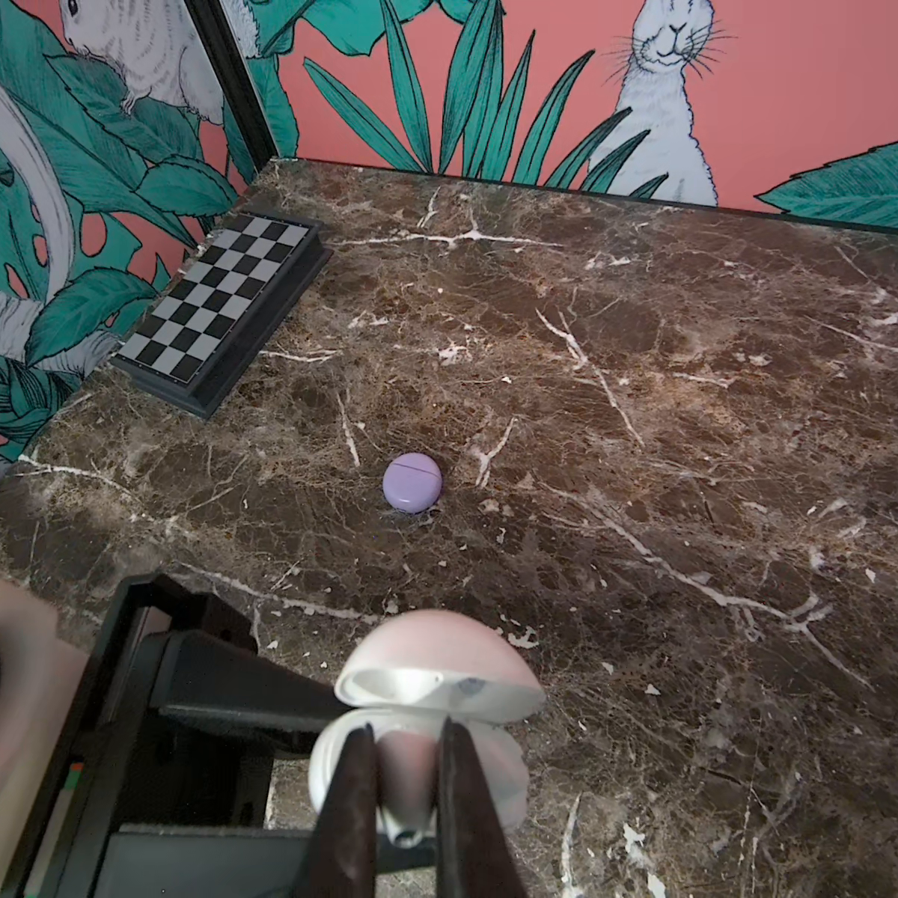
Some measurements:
Given a maximum jaw aperture of 0.03 m, is the closed lilac case at <412, 483> narrow enough to be grasped between the jaws?
(a) No
(b) Yes
Answer: (a) No
Against the white earbud, is the checkerboard at <224, 304> positioned right or left in this shot?
(a) right
(b) left
Answer: (b) left
With respect to the camera, is the white earbud moved farther or closer when it's brought to the checkerboard at <224, 304>?
(a) closer
(b) farther
Answer: (b) farther
What camera-frame translation would place the checkerboard at <224, 304> exactly where the closed lilac case at <412, 483> is (left/right, up/down, forward/back)?
(a) right: 0.202 m, then down: 0.178 m, then back: 0.134 m
(b) left: 0.202 m, then down: 0.178 m, then back: 0.134 m
(c) right: 0.202 m, then up: 0.178 m, then back: 0.134 m
(d) left: 0.202 m, then up: 0.178 m, then back: 0.134 m
Answer: (a) right: 0.202 m, then down: 0.178 m, then back: 0.134 m
To place the white earbud at the checkerboard at <224, 304>, would a person move it down or up in the picture?
(a) up
(b) down
Answer: (a) up
